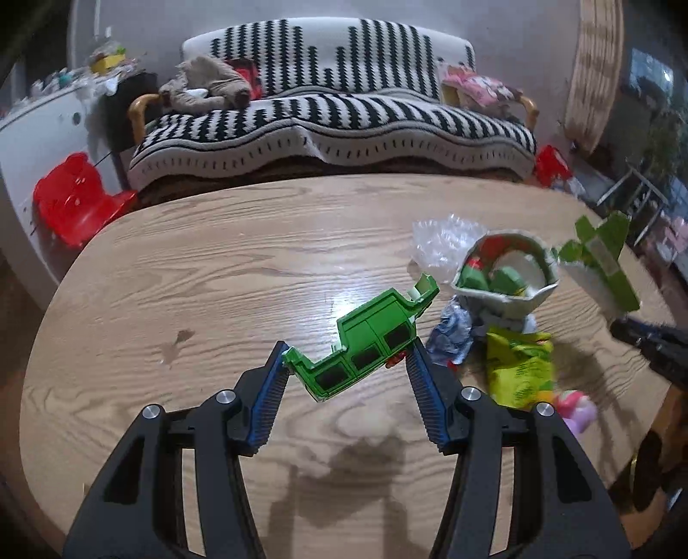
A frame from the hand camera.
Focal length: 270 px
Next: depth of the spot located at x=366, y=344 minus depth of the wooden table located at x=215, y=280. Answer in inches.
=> Around -6.3 in
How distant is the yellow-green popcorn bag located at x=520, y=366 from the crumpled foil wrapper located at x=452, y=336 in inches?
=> Around 2.4 in
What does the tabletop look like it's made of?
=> It looks like wood, or a wood-grain laminate, in a light tan colour.
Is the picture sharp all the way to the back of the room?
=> No, the background looks soft and a bit smeared, especially toward the edges.
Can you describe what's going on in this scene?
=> Two black gripper fingers with blue pads are holding a green plastic toy piece over a light wooden table. On the right side of the table there is a clutter of wrappers, a container with red and green things in it, and another gripper holding a green and white piece. Behind the table is a sofa draped in a black and white patterned cover.
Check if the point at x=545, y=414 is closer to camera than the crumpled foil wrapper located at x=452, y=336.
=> Yes
